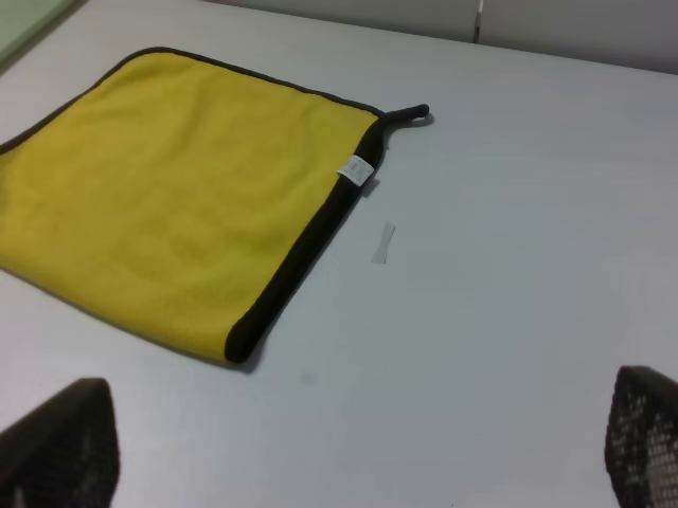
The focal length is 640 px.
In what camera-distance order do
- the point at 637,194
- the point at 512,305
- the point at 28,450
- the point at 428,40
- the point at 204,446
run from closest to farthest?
the point at 28,450 → the point at 204,446 → the point at 512,305 → the point at 637,194 → the point at 428,40

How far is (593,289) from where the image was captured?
450 mm

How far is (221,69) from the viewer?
614 mm

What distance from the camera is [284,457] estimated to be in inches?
14.89

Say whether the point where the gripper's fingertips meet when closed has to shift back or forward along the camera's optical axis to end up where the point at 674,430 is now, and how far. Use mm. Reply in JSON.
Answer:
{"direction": "back", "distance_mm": 20}

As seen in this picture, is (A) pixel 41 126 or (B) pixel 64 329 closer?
(B) pixel 64 329

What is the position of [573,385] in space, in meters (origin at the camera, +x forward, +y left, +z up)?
(0.402, -0.148, -0.080)

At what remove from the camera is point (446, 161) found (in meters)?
0.54

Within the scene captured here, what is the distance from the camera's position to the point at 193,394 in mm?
408

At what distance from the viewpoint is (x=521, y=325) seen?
43.2cm

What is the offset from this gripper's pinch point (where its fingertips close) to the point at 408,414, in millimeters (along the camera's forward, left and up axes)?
(273, -39, -65)

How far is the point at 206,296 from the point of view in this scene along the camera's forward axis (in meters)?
0.45

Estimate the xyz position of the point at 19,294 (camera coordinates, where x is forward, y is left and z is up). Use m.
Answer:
(0.465, 0.229, -0.027)

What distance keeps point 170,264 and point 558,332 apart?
0.909ft

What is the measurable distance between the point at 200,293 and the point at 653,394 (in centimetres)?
37.6

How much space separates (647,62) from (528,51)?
111 millimetres

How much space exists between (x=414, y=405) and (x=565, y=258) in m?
0.17

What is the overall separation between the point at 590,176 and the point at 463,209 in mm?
112

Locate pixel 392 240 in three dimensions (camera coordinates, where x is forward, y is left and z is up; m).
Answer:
(0.484, -0.042, 0.013)

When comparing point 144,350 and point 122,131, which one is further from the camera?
point 122,131

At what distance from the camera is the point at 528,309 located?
44.0 cm

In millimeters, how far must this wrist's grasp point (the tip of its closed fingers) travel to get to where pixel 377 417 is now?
281

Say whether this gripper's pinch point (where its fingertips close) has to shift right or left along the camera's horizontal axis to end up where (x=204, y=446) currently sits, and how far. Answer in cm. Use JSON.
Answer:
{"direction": "left", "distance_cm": 8.4}

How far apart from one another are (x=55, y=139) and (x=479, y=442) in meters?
0.43

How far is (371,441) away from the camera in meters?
0.38

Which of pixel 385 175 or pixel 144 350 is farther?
pixel 385 175

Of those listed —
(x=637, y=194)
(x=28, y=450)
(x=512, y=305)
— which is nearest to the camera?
(x=28, y=450)
